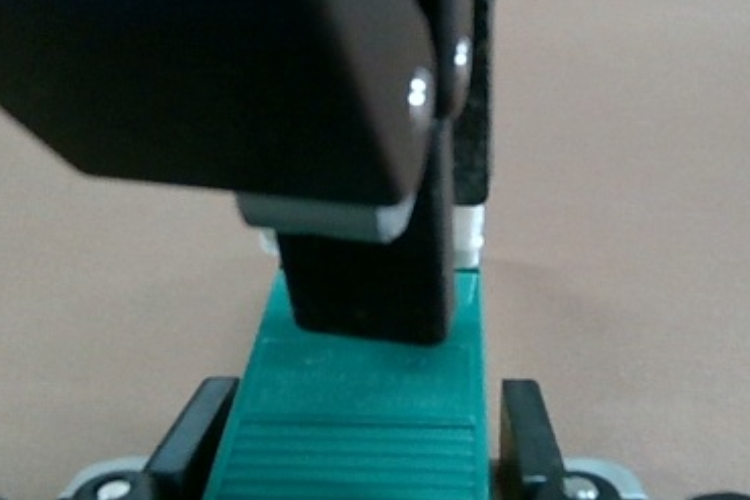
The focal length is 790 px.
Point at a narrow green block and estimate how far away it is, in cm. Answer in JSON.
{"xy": [351, 466], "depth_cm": 12.2}
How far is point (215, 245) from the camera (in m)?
0.231
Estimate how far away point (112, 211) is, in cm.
24.8
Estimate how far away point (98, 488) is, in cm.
11.5
